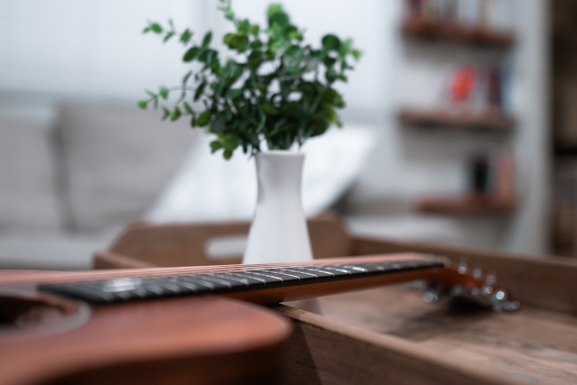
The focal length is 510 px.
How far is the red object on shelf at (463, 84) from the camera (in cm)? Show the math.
Edges: (470, 65), (455, 102)
Actual size ≈ 21.7 cm
Apparent size = √((470 - 455)² + (102 - 65)²) = 40 px
Depth = focal length · actual size / apparent size = 510 · 21.7 / 40 = 276.7 cm
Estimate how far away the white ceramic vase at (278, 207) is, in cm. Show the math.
Edges: (272, 150), (278, 262)
Actual size ≈ 14.3 cm
Apparent size = √((278 - 272)² + (262 - 150)²) = 112 px
Depth = focal length · actual size / apparent size = 510 · 14.3 / 112 = 65.1 cm
